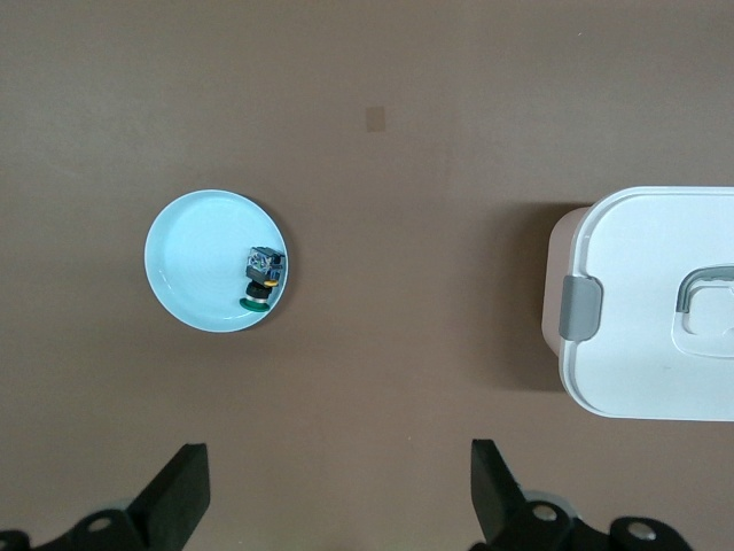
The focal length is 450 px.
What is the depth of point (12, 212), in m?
0.578
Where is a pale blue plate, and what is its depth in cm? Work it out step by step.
Location: (202, 235)
Edges: (167, 310), (265, 212)
Apparent span = sqrt((265 - 167)^2 + (310 - 212)^2) = 139 px
Actual span ≈ 18.3 cm
Distance from the camera = focal length * actual span / apparent span = 450 * 18.3 / 139 = 59.2 cm
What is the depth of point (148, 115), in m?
0.552
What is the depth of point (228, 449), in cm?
63.6
